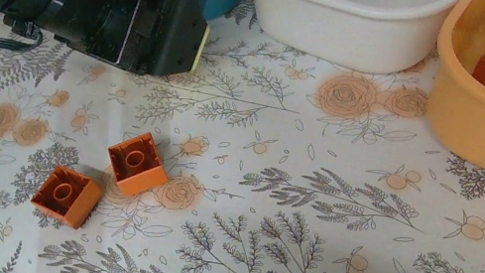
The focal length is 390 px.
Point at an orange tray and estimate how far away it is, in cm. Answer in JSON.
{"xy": [470, 115], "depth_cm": 20.1}
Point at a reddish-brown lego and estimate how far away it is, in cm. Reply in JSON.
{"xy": [69, 195], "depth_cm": 25.3}
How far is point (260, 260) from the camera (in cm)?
23.0
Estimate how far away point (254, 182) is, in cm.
25.9
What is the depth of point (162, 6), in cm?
24.8
